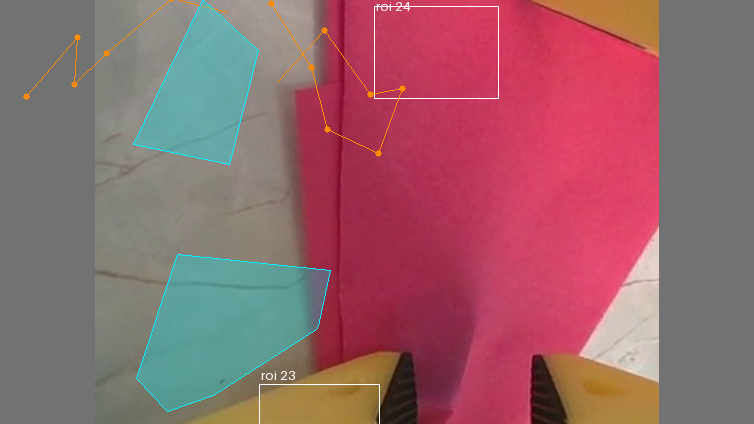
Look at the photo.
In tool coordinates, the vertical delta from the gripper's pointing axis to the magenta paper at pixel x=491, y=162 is 1.0 inches up.
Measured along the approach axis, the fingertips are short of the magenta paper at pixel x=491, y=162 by 0.8 inches.
